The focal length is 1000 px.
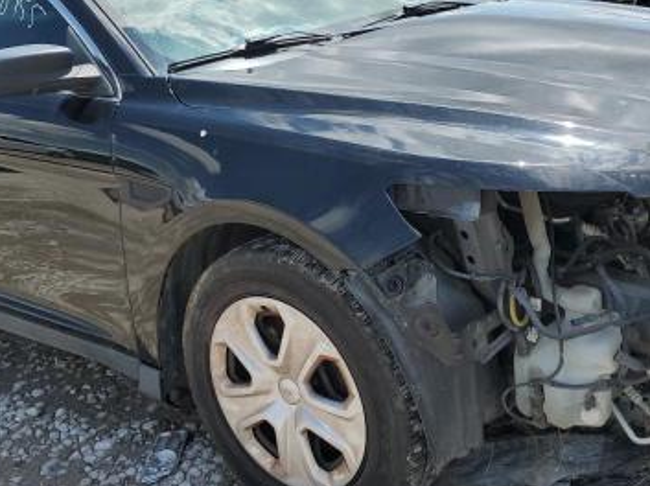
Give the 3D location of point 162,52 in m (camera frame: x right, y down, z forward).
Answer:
(-0.51, -0.60, 3.10)

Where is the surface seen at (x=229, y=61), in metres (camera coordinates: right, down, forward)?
(-0.30, -0.56, 3.09)

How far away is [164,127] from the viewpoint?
288cm

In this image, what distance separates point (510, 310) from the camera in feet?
8.13

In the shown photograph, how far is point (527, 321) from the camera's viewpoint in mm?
2485

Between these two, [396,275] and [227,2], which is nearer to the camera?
[396,275]

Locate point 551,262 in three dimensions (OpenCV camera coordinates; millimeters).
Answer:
(570, 48, 2534)

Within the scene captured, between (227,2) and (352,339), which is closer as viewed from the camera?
(352,339)

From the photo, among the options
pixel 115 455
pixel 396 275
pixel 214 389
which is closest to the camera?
pixel 396 275

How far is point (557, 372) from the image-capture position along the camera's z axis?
2.49 metres

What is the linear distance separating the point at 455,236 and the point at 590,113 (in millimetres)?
446

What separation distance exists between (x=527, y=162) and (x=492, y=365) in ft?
1.96

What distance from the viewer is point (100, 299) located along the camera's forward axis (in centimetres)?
327

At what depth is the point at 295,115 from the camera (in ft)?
8.73

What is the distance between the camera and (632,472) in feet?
9.07

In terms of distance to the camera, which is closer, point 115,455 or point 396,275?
point 396,275

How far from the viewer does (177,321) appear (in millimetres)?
3087

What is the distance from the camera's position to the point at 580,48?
118 inches

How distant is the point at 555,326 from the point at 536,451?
42 centimetres

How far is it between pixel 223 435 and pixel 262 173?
850 millimetres

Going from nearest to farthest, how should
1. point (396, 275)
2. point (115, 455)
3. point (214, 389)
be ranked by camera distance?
point (396, 275)
point (214, 389)
point (115, 455)

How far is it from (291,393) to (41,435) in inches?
53.7

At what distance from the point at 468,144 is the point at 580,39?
960 millimetres
